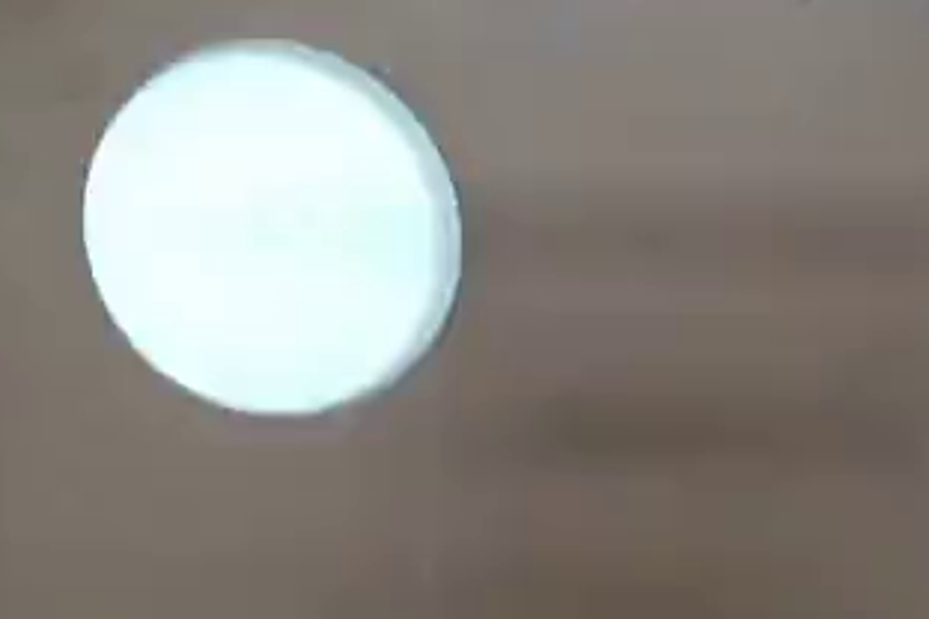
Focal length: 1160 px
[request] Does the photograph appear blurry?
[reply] Yes, the photograph appears blurry.
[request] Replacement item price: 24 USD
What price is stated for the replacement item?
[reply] 24 USD
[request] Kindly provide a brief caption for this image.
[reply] White disc on a brownish surface
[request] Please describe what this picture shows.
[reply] The picture shows a bright white, round object with a faint bluish tint against a plain greyish-brown background.
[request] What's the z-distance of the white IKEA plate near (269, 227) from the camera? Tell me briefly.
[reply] Depth: 53.5 cm.
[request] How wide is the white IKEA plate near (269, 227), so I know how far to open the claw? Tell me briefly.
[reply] Around 17.6 cm, I'd say.
